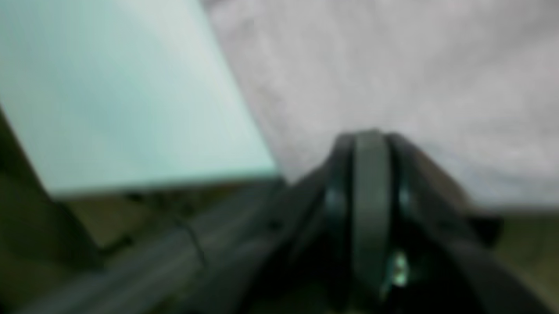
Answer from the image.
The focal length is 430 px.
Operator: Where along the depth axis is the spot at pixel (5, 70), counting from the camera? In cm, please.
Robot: 23.3 cm, roughly.
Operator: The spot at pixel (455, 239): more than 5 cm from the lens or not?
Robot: yes
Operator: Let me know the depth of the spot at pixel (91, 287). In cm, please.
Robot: I'd say 49.9 cm.
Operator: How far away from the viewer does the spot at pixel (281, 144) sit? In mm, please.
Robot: 134 mm, roughly.
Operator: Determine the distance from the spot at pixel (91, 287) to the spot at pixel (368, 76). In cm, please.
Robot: Looks like 48.0 cm.
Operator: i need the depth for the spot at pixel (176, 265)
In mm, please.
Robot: I'd estimate 577 mm.
